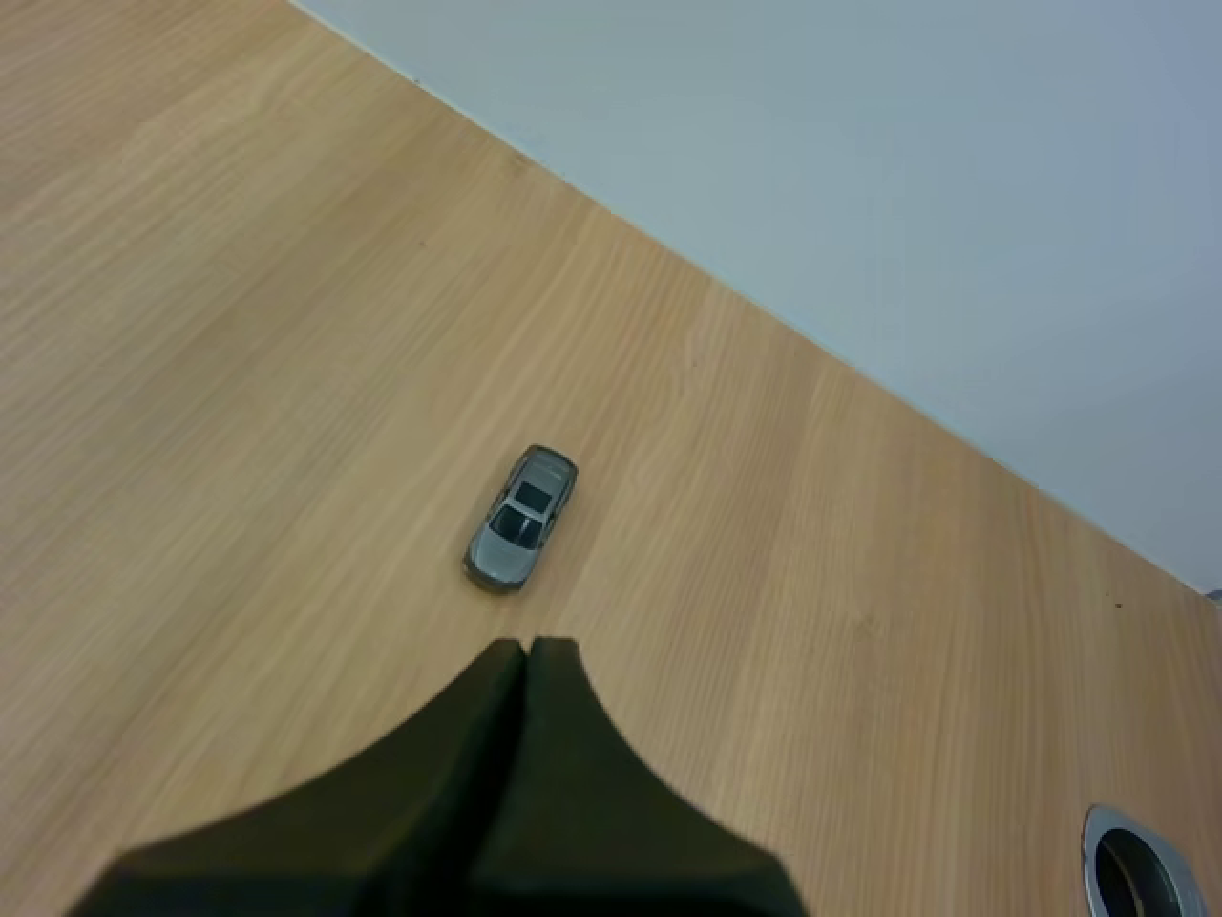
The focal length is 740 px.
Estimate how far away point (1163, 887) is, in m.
0.36
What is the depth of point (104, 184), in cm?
30.7
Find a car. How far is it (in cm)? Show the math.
Position in the image: (506, 545)
Opposite edges: (483, 587), (561, 453)
Apparent size = sqrt((561 - 483)**2 + (587 - 453)**2) = 155 px
Physical size ~ 6.5 cm
Depth = focal length * physical size / apparent size = 740 * 6.5 / 155 = 31.0 cm
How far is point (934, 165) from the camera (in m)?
0.35
